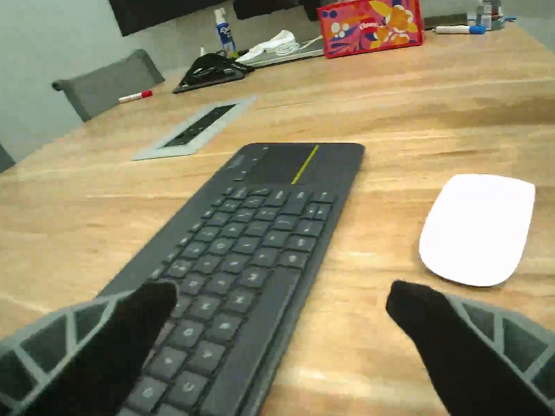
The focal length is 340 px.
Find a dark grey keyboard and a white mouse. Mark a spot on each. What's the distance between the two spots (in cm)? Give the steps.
Dark grey keyboard: at (228, 265), depth ≈ 21.7 cm
White mouse: at (476, 228), depth ≈ 20.6 cm
Gap across the image ≈ 15.9 cm
Depth gap = 21.7 - 20.6 = 1.1 cm
Straight-line distance = √(gap across the image² + depth gap²) = √(15.9² + 1.1²) = 15.9 cm
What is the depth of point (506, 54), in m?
0.540
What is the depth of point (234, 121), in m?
0.549
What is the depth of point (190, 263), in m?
0.224
